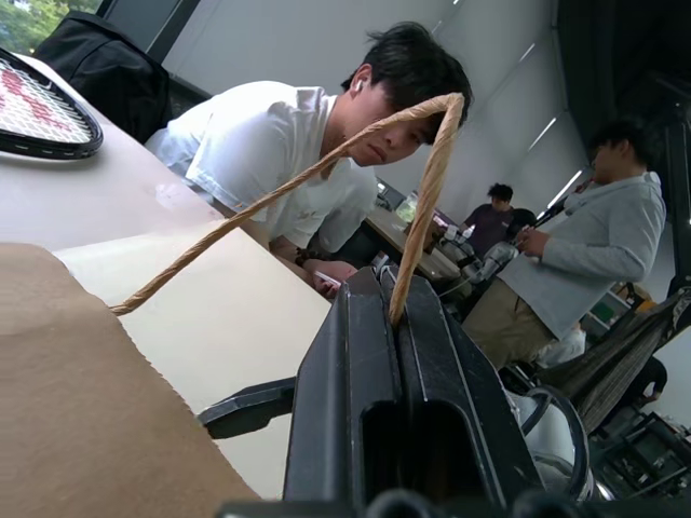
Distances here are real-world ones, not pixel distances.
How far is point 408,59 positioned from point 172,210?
1.540ft

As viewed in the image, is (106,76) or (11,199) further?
(106,76)

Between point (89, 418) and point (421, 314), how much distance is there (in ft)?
0.28

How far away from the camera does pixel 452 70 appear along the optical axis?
727 mm

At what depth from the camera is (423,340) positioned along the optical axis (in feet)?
0.22

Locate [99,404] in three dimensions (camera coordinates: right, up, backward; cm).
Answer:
(-6.3, -3.7, -10.8)

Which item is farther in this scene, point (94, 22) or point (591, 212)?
point (591, 212)

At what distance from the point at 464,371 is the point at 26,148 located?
454 millimetres

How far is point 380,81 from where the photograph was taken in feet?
2.47

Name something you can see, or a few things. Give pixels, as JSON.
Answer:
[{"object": "table", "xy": [162, 221]}]

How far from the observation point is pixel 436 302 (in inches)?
3.01

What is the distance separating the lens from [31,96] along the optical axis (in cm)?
47.8

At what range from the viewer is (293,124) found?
752 millimetres

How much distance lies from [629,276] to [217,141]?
113.8 cm

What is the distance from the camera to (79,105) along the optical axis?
0.54 metres

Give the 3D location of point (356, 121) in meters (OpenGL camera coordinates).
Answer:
(0.021, 0.259, -0.793)

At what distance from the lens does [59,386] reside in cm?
10.5
